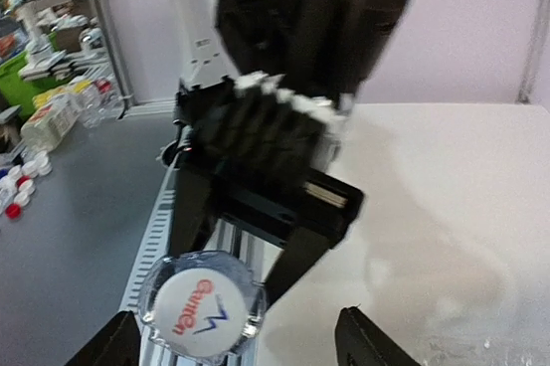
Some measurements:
**Question:** How much reach is still needed along the approach axis to get level with the small white round plastic cap at x=202, y=314?
**Answer:** 1.1cm

**Question:** Sideways move to line up with the small white round plastic cap at x=202, y=314, please.
**Answer:** 1.2cm left

